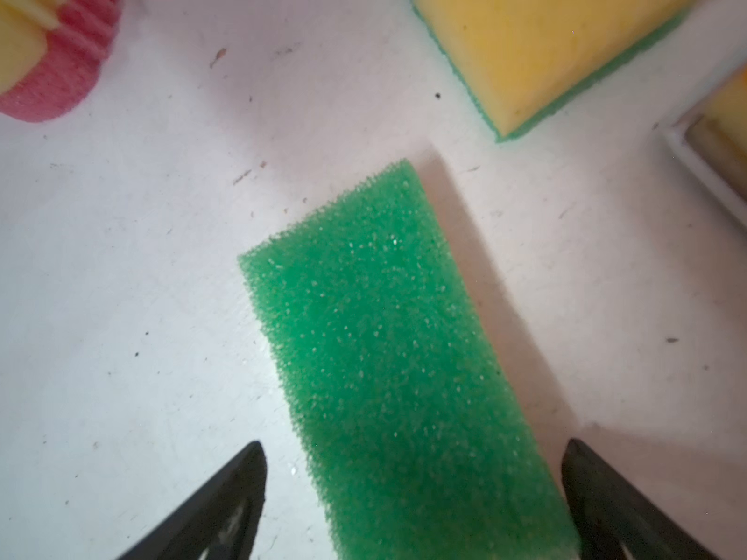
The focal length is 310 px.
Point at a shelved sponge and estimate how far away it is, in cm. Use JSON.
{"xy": [528, 53], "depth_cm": 9.1}
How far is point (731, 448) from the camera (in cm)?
9.1
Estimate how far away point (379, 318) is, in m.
0.093
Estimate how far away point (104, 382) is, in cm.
14.5
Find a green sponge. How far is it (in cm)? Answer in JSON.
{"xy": [432, 477], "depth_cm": 8.6}
